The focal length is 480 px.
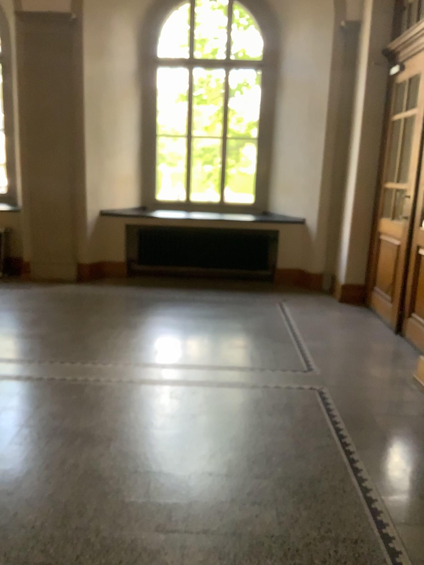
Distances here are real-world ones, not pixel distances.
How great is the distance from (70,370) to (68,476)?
4.31ft

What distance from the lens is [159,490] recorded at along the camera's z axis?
7.36ft

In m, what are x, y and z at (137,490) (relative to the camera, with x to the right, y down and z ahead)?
(-0.35, 1.00, 2.24)

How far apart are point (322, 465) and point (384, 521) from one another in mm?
427

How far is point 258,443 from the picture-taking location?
2.66 meters

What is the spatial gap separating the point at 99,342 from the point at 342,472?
242cm

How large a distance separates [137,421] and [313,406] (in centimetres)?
114

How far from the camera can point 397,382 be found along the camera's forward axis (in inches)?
140

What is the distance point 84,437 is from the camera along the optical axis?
8.73ft

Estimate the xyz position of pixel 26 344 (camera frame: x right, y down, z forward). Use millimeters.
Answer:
(-1568, 578, 4062)

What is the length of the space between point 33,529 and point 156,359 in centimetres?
189

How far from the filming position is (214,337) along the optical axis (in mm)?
4336

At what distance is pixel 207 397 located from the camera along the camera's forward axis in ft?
10.5

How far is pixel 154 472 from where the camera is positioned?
237 centimetres

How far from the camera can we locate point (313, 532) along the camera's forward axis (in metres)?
2.01

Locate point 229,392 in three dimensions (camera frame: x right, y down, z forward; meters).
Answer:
(0.13, 0.80, 3.27)

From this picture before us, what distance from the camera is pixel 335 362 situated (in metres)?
3.88
